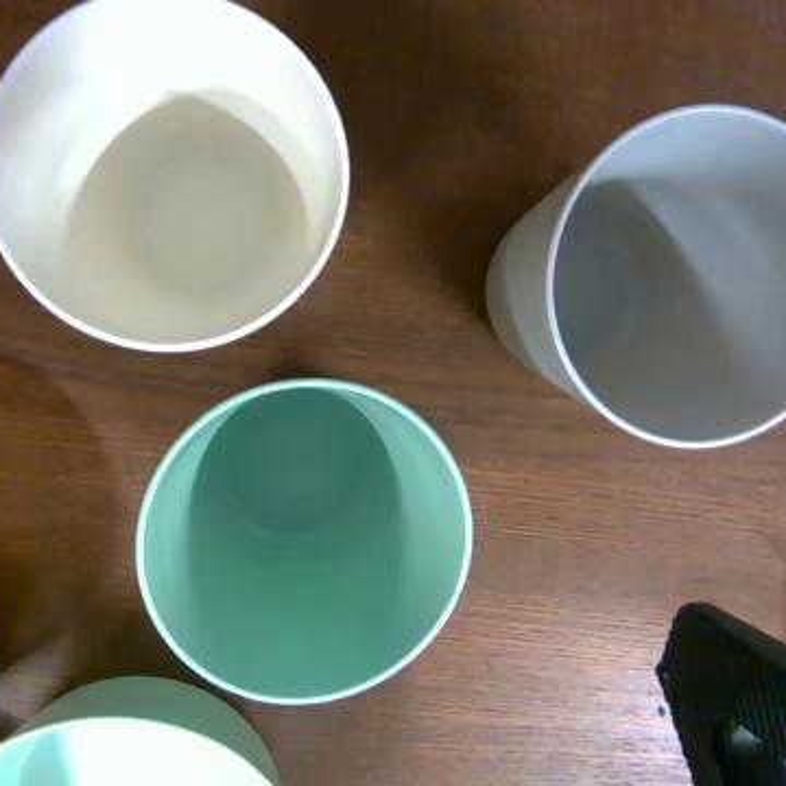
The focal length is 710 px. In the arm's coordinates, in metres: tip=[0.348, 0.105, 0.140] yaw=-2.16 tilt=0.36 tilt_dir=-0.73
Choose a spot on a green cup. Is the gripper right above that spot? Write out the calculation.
Green cup: at (304, 525)
Spot straight below the gripper: (307, 452)
Gap right in the picture ≈ -0.001 m
Gap up in the picture ≈ -0.026 m
Picture right, in the arm's axes = (cos(yaw), sin(yaw)) = (cos(-2.16), sin(-2.16)) = (-0.556, -0.831)
Picture up, in the arm's axes = (-sin(yaw), cos(yaw)) = (0.831, -0.556)
Move = gap right * picture right + gap up * picture up = -0.001 * (-0.556, -0.831) + (-0.026) * (0.831, -0.556) = (-0.021, 0.015) m
Goal = tip + move = (0.348, 0.105) + (-0.021, 0.015) = (0.327, 0.120) m
Distance to move = sqrt((-0.021)^2 + 0.015^2) = 0.026 m
Lined up (within 0.02 m)? 0.026 >= 0.02, so no
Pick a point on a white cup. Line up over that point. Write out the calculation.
White cup: at (164, 173)
Spot straight below the gripper: (307, 452)
Gap right in the picture ≈ -0.047 m
Gap up in the picture ≈ 0.091 m
Picture right, in the arm's axes = (cos(yaw), sin(yaw)) = (cos(-2.16), sin(-2.16)) = (-0.556, -0.831)
Picture up, in the arm's axes = (-sin(yaw), cos(yaw)) = (0.831, -0.556)
Move = gap right * picture right + gap up * picture up = -0.047 * (-0.556, -0.831) + 0.091 * (0.831, -0.556) = (0.102, -0.012) m
Goal = tip + move = (0.348, 0.105) + (0.102, -0.012) = (0.450, 0.093) m
Distance to move = sqrt(0.102^2 + (-0.012)^2) = 0.103 m
Lined up before moving (within 0.02 m)? 0.103 >= 0.02, so no
